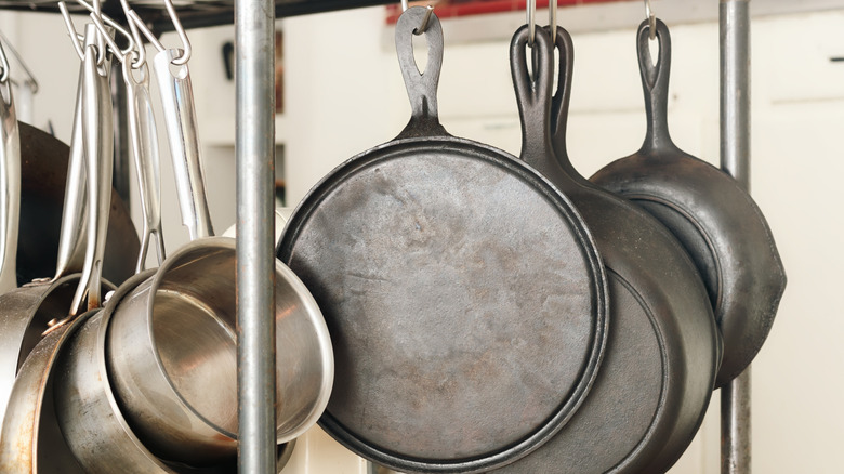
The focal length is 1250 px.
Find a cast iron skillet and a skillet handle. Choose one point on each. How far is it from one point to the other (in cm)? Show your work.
Cast iron skillet: pixel (449, 293), depth ~ 99.8 cm
Skillet handle: pixel (533, 97), depth ~ 105.9 cm
Gap across the image ~ 17.9 cm
Depth gap = 105.9 - 99.8 = 6.1 cm
Total distance = sqrt(gap across the image**2 + depth gap**2) = sqrt(17.9**2 + 6.1**2) = 18.9 cm
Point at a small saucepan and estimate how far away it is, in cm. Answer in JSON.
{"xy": [200, 325], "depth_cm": 105.6}
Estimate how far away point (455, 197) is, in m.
0.99
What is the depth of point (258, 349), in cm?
86.6
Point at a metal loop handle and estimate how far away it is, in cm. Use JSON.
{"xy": [145, 160], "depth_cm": 108.3}
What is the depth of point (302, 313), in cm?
97.6
